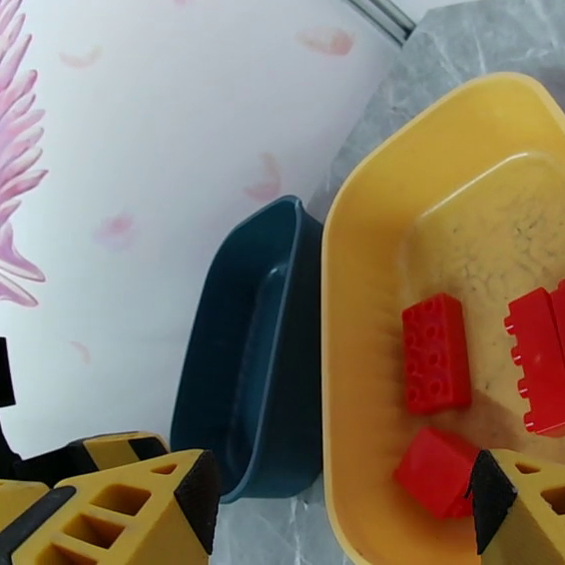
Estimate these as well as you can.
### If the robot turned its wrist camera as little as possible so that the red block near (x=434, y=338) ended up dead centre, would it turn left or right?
right

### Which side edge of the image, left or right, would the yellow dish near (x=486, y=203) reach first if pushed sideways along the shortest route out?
right

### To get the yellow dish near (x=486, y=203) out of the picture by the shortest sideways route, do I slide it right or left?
right

